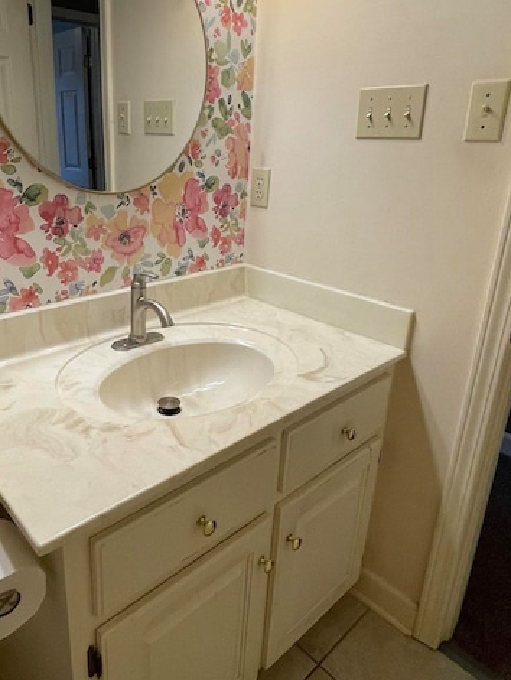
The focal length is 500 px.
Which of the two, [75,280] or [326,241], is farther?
[326,241]

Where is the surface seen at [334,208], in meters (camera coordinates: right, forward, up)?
(0.18, 1.23, 0.33)

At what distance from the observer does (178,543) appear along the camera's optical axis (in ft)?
2.62

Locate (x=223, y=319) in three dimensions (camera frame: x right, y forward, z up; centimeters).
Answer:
(-9, 130, 6)

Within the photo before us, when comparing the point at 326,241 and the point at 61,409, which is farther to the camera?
the point at 326,241

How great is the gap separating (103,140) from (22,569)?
32.7 inches

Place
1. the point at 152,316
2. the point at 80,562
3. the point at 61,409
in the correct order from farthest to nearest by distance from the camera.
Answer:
the point at 152,316
the point at 61,409
the point at 80,562

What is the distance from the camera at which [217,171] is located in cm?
128

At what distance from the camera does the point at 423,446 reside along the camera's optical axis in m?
1.26

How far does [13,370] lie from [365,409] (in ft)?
2.48

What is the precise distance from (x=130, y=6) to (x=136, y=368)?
0.78 metres

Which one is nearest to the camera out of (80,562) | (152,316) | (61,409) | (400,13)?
(80,562)

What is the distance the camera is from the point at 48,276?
1.02 metres

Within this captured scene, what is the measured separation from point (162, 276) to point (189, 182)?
0.25 meters

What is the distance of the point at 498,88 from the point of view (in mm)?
950

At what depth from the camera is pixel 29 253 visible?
977mm

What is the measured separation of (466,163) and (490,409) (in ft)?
1.68

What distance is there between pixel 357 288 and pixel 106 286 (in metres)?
0.61

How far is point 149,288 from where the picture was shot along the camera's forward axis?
1212 millimetres

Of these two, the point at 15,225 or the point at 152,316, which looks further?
the point at 152,316

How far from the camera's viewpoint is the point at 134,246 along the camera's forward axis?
45.8 inches

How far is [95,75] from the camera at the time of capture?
0.98 m

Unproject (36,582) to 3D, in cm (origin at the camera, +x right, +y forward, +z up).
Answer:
(-30, 67, -33)
